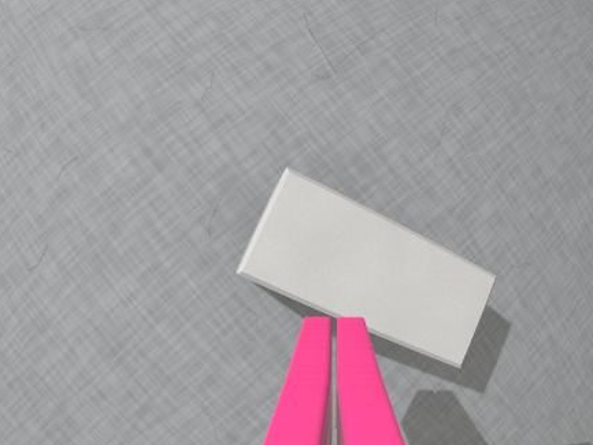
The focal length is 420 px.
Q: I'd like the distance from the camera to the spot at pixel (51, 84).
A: 131 millimetres
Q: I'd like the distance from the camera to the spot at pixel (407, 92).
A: 151 millimetres
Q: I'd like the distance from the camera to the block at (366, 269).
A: 107 millimetres
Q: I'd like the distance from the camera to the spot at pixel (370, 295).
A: 106 millimetres
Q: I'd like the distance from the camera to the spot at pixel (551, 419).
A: 150 millimetres
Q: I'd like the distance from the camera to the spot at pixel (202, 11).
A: 142 millimetres
